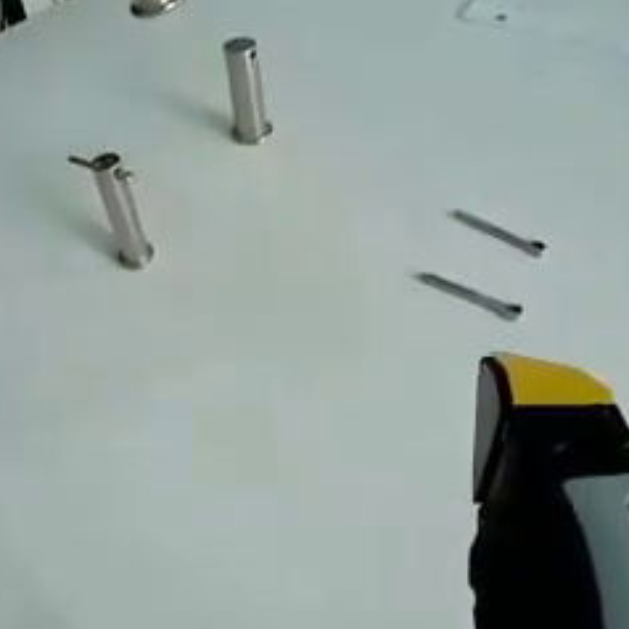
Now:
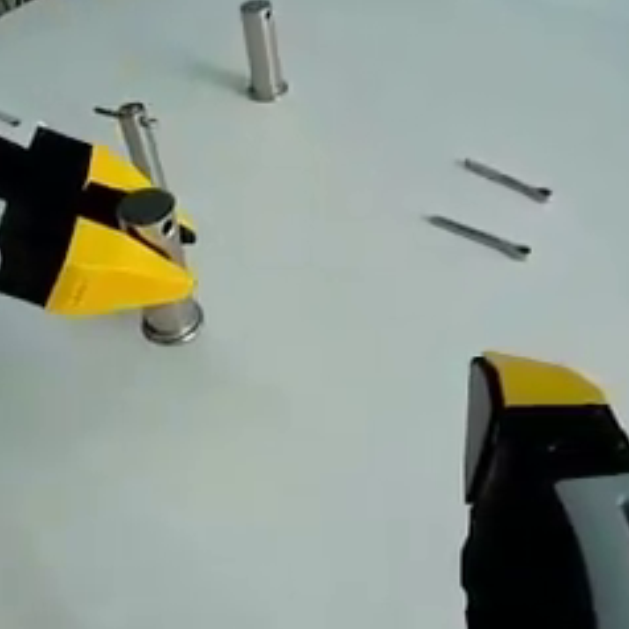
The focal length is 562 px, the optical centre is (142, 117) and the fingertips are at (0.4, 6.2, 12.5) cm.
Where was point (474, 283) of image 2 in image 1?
[464, 343]
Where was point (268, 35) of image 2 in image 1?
[252, 75]
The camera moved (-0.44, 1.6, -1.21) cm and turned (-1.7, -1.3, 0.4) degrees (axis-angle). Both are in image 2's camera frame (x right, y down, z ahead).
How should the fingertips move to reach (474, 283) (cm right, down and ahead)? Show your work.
Same point in image 1: (464, 343)
Lens distortion: too large to triangulate
Estimated depth ~ 20.0 cm
Right of the camera ~ 14.0 cm
Down from the camera ~ 7.0 cm
From the fingertips = (right, down, depth) - fingertips = (14.0, 7.0, 20.0) - (0.4, 6.2, 12.5) = (13.6, 0.8, 7.5) cm
If I closed now, would that point be between the fingertips? no
